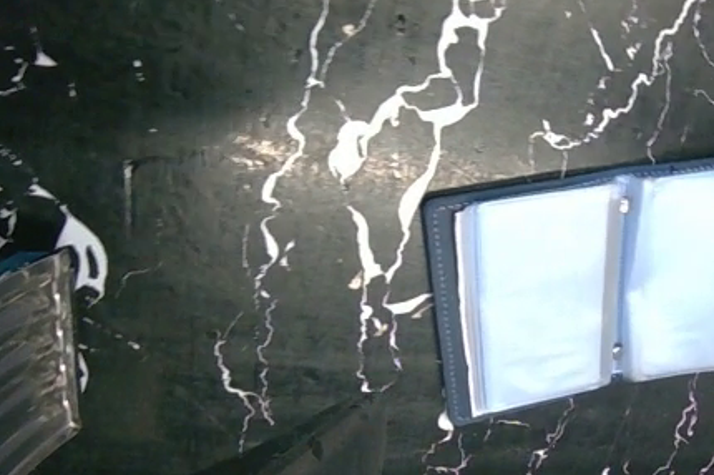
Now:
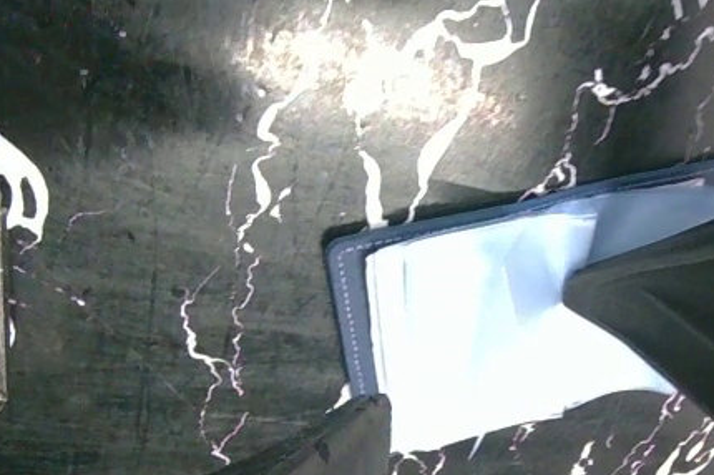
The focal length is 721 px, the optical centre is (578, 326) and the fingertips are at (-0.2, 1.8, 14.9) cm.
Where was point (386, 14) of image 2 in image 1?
[354, 93]
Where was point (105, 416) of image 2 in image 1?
[161, 445]
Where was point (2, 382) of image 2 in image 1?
[77, 413]
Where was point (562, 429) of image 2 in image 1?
[575, 455]
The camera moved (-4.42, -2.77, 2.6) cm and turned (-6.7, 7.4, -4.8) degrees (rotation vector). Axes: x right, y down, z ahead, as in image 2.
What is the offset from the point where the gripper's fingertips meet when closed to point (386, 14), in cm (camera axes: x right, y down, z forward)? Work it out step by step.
Same point in image 1: (354, 93)
Lens distortion: small
Without the rotation = (354, 93) rotated by (6.7, -7.4, 4.8) degrees = (259, -43)
Disparity in x = 259 − 386 = -127 px
Pixels from centre = 259 − 578 = -319 px
Depth = (focal length × move right − pixels from centre × move ahead) ÷ disparity = (721 × (-4.42) − (-319) × 2.6) ÷ (-127) = (-3186.82 − (-829.4)) ÷ (-127) = -2357.42 ÷ (-127) = 18.6 cm
Right of the camera = (x − centre x) × depth ÷ focal length = (386 − 578) × 18.6 ÷ 721 = -5.0 cm
Down from the camera = (y − centre y) × depth ÷ focal length = (14 − 326) × 18.6 ÷ 721 = -8.0 cm
Offset = (right, down, depth) − fingertips = (-5.0, -8.0, 18.6) − (-0.2, 1.8, 14.9) = (-4.8, -9.8, 3.7) cm
Would closing now pinch that exact spot? no
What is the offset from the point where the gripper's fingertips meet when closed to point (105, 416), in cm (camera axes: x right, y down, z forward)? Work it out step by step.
Same point in image 1: (161, 445)
Lens distortion: small
Without the rotation = (161, 445) rotated by (6.7, -7.4, 4.8) degrees = (25, 324)
Disparity in y = 324 − 416 = -92 px
Pixels from centre = 324 − 326 = -2 px
Depth = (focal length × move down − pixels from centre × move ahead) ÷ disparity = (721 × (-2.77) − (-2) × 2.6) ÷ (-92) = (-1997.17 − (-5.2)) ÷ (-92) = -1991.97 ÷ (-92) = 21.7 cm
Right of the camera ≈ -14.5 cm
Down from the camera ≈ 2.7 cm
Offset = (right, down, depth) − fingertips = (-14.5, 2.7, 21.7) − (-0.2, 1.8, 14.9) = (-14.3, 0.9, 6.8) cm
Would closing now pinch that exact spot? no
